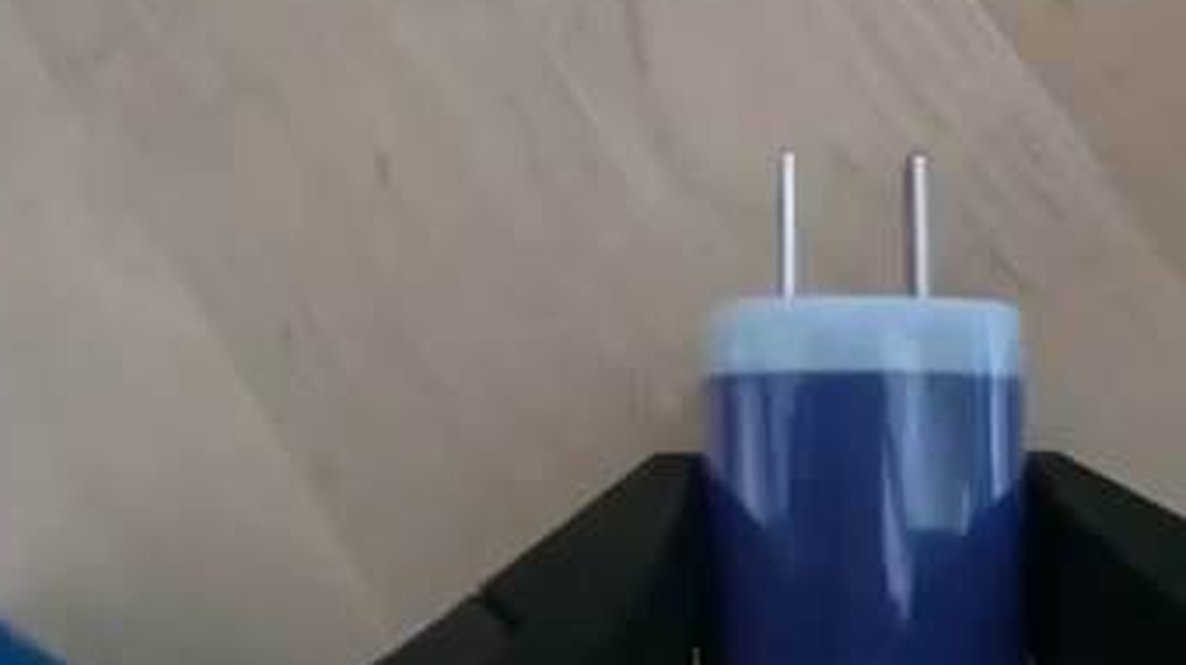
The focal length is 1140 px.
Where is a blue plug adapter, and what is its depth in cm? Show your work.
Position in the image: (865, 498)
Endpoints: (711, 430), (1023, 430)
Span in the image = 1023 - 711 = 312 px
Real span ≈ 2.7 cm
Distance from the camera = focal length * real span / span in the image = 1140 * 2.7 / 312 = 9.9 cm
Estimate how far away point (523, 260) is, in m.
0.128
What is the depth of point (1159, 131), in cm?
13.4
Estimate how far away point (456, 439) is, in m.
0.124
